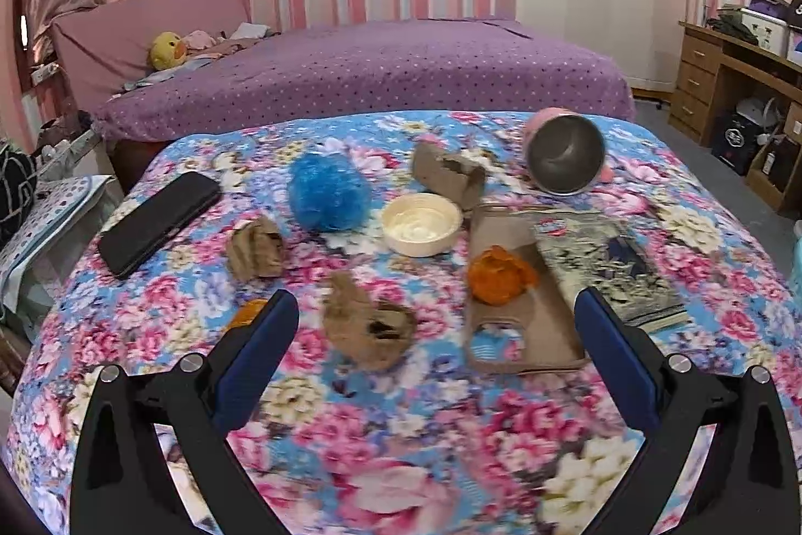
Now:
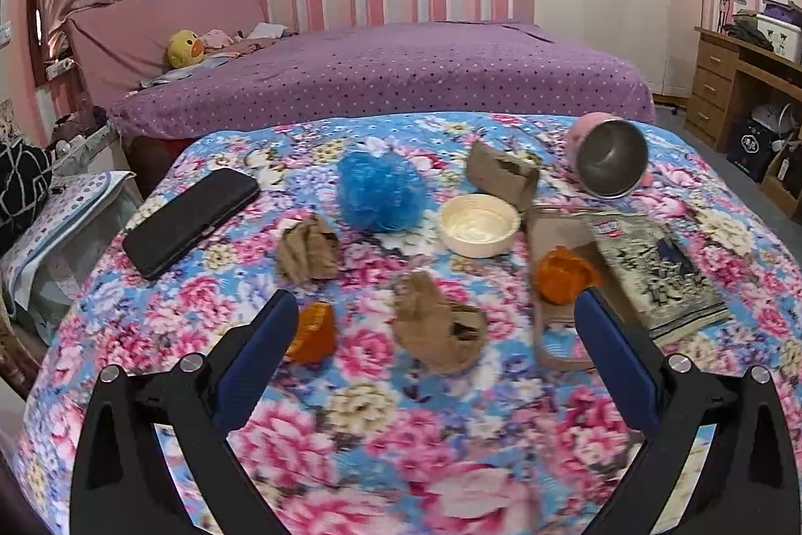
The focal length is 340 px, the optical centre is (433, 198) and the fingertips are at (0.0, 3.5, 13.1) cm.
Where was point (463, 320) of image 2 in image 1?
[386, 319]
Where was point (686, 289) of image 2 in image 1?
[635, 291]
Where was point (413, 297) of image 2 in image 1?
[337, 295]
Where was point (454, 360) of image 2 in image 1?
[376, 358]
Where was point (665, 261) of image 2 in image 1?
[615, 260]
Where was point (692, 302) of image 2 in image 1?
[641, 305]
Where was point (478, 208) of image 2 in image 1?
[425, 206]
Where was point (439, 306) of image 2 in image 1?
[359, 305]
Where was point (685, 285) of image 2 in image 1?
[635, 286]
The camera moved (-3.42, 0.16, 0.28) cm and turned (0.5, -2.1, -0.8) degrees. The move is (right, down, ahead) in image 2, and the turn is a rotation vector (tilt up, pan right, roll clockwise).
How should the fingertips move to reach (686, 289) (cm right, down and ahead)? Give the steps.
In image 1: (635, 291)
Lens distortion: too large to triangulate
Estimated depth ≈ 17.0 cm
Right of the camera ≈ 16.4 cm
Down from the camera ≈ 5.9 cm
From the fingertips = (right, down, depth) − fingertips = (16.4, 5.9, 17.0) − (0.0, 3.5, 13.1) = (16.4, 2.4, 3.9) cm
Between the fingers? no
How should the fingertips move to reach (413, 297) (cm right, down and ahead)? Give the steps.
In image 1: (337, 295)
Lens distortion: too large to triangulate
Estimated depth ≈ 16.2 cm
Right of the camera ≈ -1.0 cm
Down from the camera ≈ 4.9 cm
From the fingertips = (right, down, depth) − fingertips = (-1.0, 4.9, 16.2) − (0.0, 3.5, 13.1) = (-1.0, 1.4, 3.1) cm
Between the fingers? no
